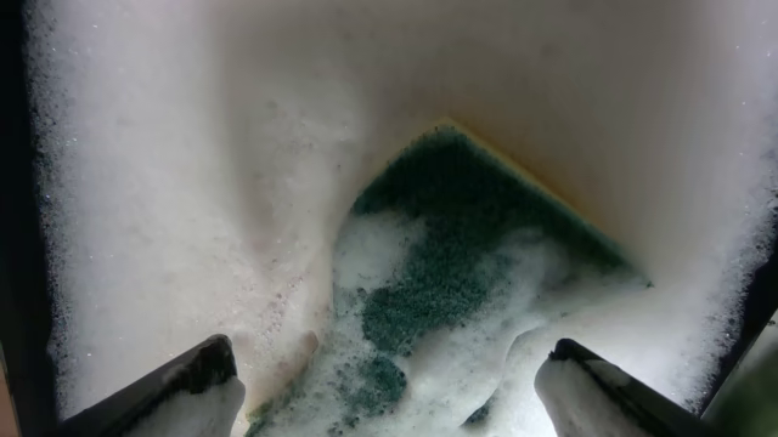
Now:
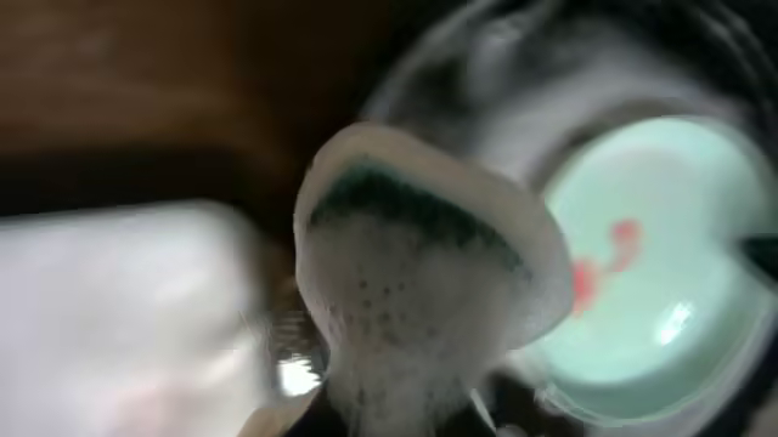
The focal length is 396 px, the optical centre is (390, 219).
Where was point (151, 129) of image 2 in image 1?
out of view
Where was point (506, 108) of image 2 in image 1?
out of view
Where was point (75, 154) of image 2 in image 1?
out of view
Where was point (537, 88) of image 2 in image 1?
out of view
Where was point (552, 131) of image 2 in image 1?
out of view
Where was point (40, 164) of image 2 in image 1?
out of view
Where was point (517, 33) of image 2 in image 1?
out of view
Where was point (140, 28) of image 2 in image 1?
out of view
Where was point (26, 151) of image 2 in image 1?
out of view
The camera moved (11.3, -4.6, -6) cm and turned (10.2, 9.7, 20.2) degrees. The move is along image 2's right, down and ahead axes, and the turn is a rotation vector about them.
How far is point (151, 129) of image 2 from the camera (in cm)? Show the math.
Match in image 1: out of view, so can't triangulate
Depth ≈ 17.7 cm
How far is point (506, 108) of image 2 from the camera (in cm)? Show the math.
Match in image 1: out of view, so can't triangulate
Depth ≈ 21.6 cm
